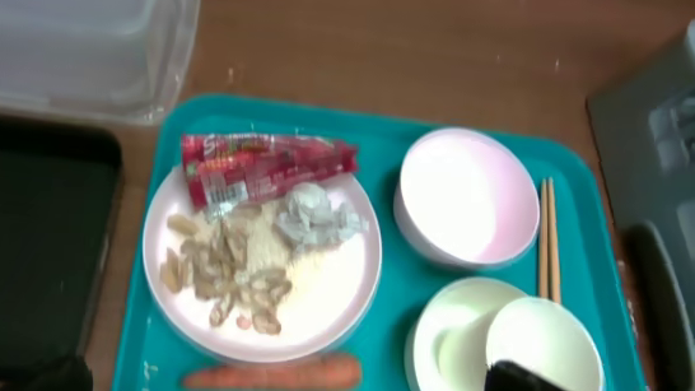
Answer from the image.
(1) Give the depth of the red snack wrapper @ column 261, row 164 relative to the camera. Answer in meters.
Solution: 0.324 meters
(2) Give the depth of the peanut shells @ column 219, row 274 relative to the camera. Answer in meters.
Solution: 0.306 meters
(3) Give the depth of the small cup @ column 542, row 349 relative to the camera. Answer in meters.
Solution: 0.268 meters
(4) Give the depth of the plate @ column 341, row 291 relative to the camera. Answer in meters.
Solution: 0.333 meters
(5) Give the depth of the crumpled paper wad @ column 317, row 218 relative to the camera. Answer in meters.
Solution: 0.315 meters
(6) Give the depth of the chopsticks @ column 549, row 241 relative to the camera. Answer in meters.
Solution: 0.378 meters
